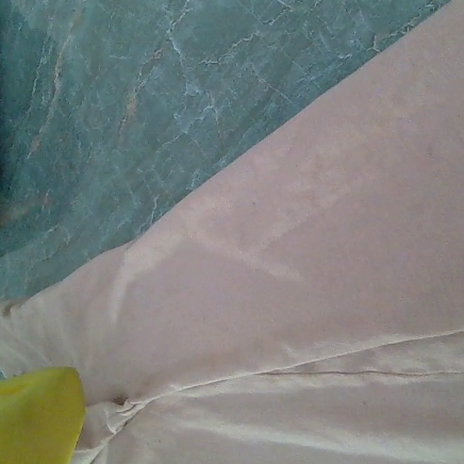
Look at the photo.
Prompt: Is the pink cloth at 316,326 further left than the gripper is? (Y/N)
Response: N

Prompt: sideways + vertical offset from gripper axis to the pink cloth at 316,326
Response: Shift 0.6 in to the right and 2.9 in down.

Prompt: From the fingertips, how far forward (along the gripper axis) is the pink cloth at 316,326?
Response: About 4.4 in along the axis.

